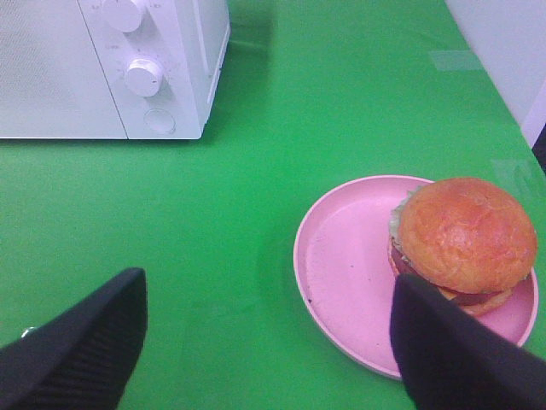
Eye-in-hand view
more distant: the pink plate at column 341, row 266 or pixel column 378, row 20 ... pixel column 378, row 20
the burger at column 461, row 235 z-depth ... 30.9 centimeters
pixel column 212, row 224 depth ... 44.7 centimeters
